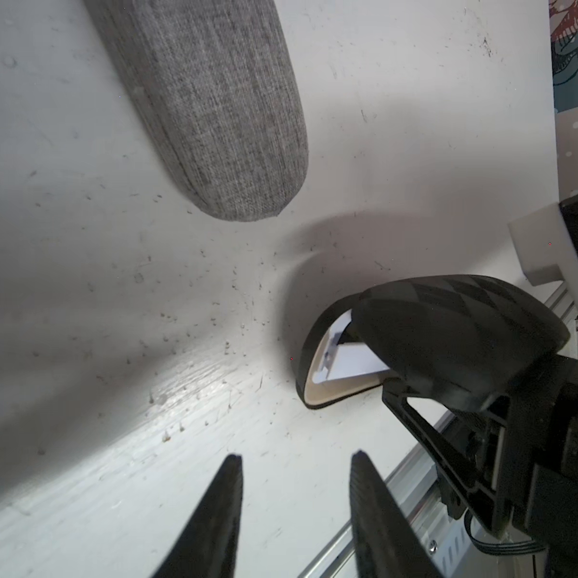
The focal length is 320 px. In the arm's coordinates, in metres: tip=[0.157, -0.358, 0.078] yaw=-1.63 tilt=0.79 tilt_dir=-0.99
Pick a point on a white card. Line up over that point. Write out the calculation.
White card: pixel (355, 362)
Where the gripper would land: (204, 399)
Error right in the picture ≈ 0.088 m
Error up in the picture ≈ 0.002 m
Picture right, in the arm's axes = (cos(yaw), sin(yaw)) = (cos(-1.63), sin(-1.63)) = (-0.059, -0.998)
Picture up, in the arm's axes = (-sin(yaw), cos(yaw)) = (0.998, -0.059)
Move = error right × picture right + error up × picture up = 0.088 × (-0.059, -0.998) + 0.002 × (0.998, -0.059) = (-0.003, -0.088) m
Goal = tip + move = (0.157, -0.358) + (-0.003, -0.088) = (0.154, -0.446) m
Length of the move = √((-0.003)² + (-0.088)²) = 0.088 m
Already lined up (within 0.02 m)? 0.088 ≥ 0.02, so no
